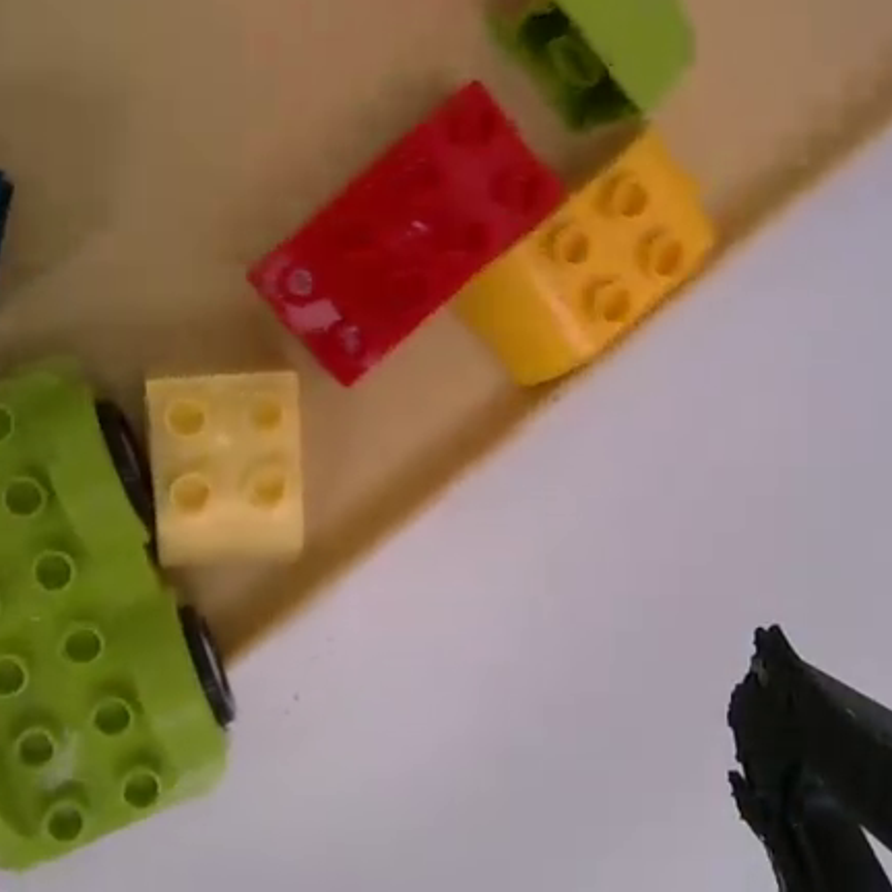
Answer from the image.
Q1. What is the true length of the red block at column 461, row 188, not its size in pixels in inches? Digits only.
A1. 2.5

Q2. What is the distance between the camera and the orange-yellow block at column 630, row 236 in inches? Digits only.
A2. 7.2

Q3. What's the biggest dimension of the orange-yellow block at column 630, row 236 in inches? Digits only.
A3. 2.4

Q4. Please work out how wide the orange-yellow block at column 630, row 236 is. [inches] Digits only.
A4. 1.2

Q5. Do you know how wide the red block at column 461, row 188 is in inches? Digits only.
A5. 1.3

